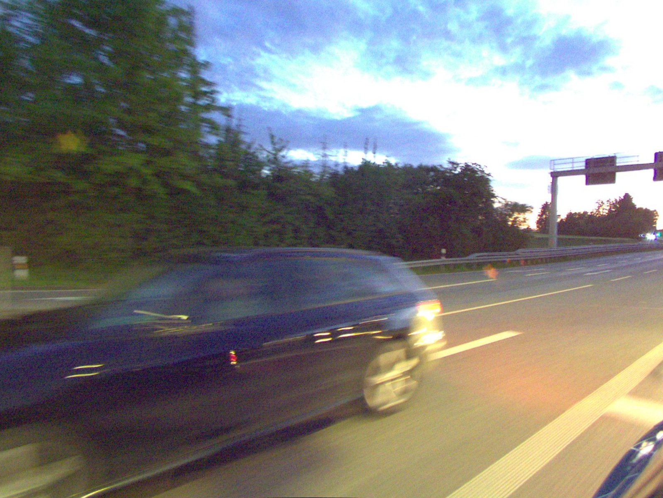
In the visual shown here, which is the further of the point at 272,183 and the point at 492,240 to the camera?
the point at 492,240

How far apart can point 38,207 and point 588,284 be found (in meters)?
22.5

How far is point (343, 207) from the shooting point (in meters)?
25.2

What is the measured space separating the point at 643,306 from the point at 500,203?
28386mm

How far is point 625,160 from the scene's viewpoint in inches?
1330

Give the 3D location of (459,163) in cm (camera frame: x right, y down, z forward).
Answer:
(1003, -647, 3280)

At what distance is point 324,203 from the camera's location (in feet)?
75.8

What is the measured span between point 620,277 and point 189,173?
1962 cm

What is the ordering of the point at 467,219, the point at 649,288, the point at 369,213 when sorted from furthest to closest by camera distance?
the point at 467,219
the point at 369,213
the point at 649,288

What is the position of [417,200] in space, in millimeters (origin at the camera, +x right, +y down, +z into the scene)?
(5917, -3212, 28630)

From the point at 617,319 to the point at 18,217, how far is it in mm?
21825

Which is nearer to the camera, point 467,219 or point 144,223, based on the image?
point 144,223

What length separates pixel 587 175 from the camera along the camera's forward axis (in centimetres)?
3636

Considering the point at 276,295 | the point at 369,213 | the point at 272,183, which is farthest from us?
the point at 369,213

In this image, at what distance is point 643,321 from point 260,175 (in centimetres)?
2181

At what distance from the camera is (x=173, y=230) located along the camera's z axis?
1909cm

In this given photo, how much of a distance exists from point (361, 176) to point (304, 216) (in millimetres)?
4457

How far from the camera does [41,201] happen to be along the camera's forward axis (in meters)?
18.5

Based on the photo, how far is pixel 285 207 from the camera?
2293cm

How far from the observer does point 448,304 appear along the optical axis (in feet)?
33.1

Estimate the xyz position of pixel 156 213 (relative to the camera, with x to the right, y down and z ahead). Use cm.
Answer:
(-786, -154, 1813)

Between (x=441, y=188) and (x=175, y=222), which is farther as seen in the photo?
(x=441, y=188)

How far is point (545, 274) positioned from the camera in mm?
19692
